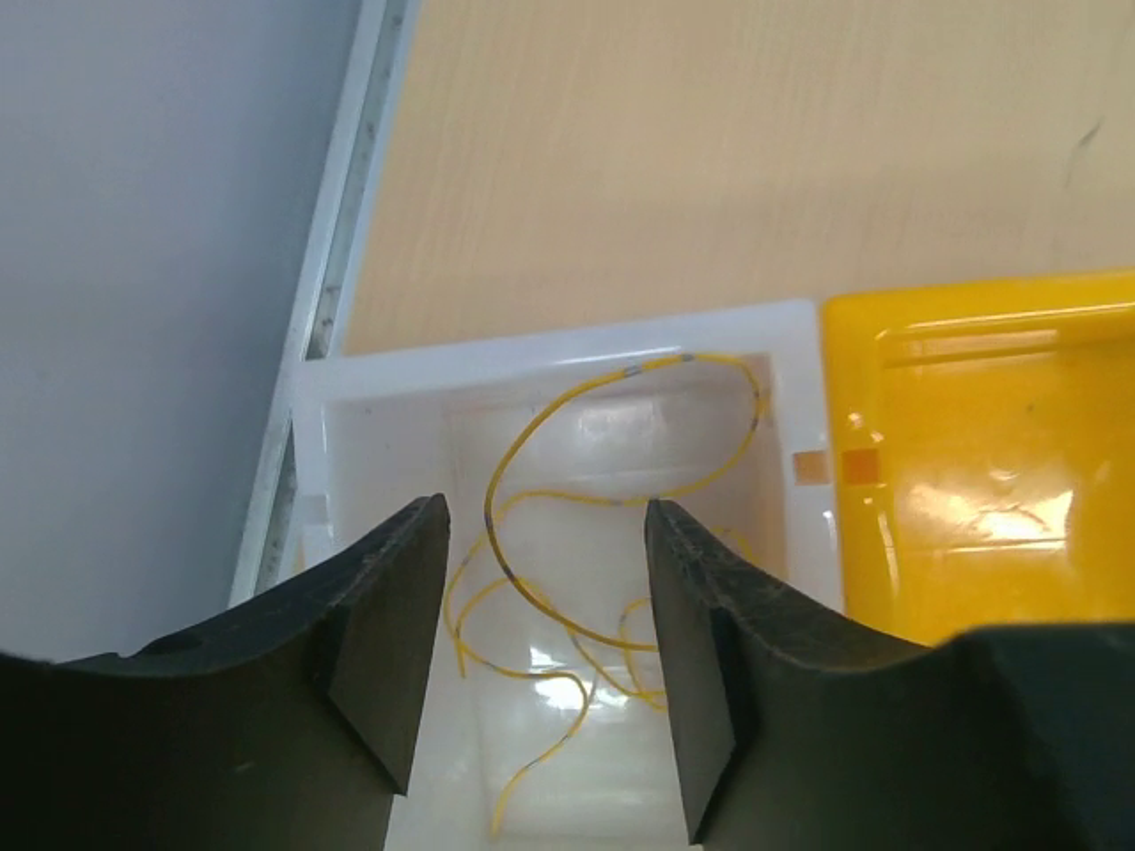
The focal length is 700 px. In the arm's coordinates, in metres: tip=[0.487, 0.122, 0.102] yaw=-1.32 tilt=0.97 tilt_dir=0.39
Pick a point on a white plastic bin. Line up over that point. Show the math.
White plastic bin: pixel (396, 412)
Where the gripper would land: (602, 501)
Error right in the picture: about -0.040 m
Error up in the picture: about 0.024 m
Picture right, in the arm's axes = (cos(yaw), sin(yaw)) = (cos(-1.32), sin(-1.32)) = (0.248, -0.969)
Picture up, in the arm's axes = (-sin(yaw), cos(yaw)) = (0.969, 0.248)
Move = error right * picture right + error up * picture up = -0.040 * (0.248, -0.969) + 0.024 * (0.969, 0.248) = (0.013, 0.045) m
New position = tip + move = (0.487, 0.122) + (0.013, 0.045) = (0.500, 0.167) m
Length of the move = sqrt(0.013^2 + 0.045^2) = 0.047 m
Already lined up (within 0.02 m)? 0.047 >= 0.02, so no
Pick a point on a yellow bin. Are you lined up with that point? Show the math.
Yellow bin: pixel (983, 398)
Where the gripper would land: (602, 501)
Error right in the picture: about 0.113 m
Error up in the picture: about 0.030 m
Picture right, in the arm's axes = (cos(yaw), sin(yaw)) = (cos(-1.32), sin(-1.32)) = (0.248, -0.969)
Picture up, in the arm's axes = (-sin(yaw), cos(yaw)) = (0.969, 0.248)
Move = error right * picture right + error up * picture up = 0.113 * (0.248, -0.969) + 0.030 * (0.969, 0.248) = (0.057, -0.102) m
New position = tip + move = (0.487, 0.122) + (0.057, -0.102) = (0.544, 0.020) m
Length of the move = sqrt(0.057^2 + (-0.102)^2) = 0.117 m
Lined up (within 0.02 m)? 0.117 >= 0.02, so no
